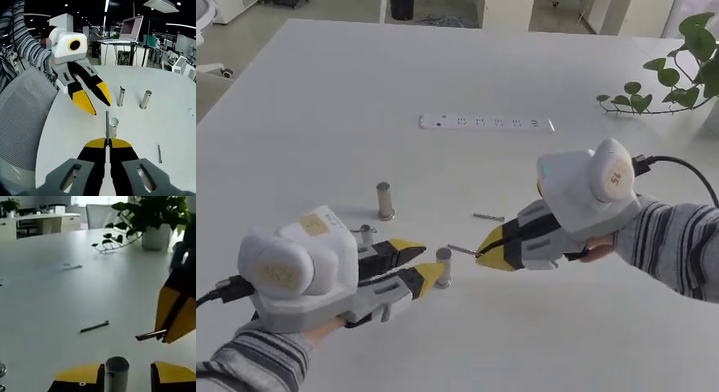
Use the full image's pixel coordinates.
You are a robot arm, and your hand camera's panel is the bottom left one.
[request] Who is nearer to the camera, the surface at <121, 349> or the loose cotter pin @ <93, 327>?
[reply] The surface at <121, 349>.
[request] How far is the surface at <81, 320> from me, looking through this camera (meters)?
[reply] 0.327 meters.
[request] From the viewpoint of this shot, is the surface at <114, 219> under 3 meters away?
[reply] Yes.
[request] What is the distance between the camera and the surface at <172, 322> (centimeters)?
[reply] 16.0 centimeters.
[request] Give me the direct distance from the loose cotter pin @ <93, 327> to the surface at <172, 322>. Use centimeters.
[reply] 16.5 centimeters.
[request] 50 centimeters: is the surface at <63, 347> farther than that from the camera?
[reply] No.
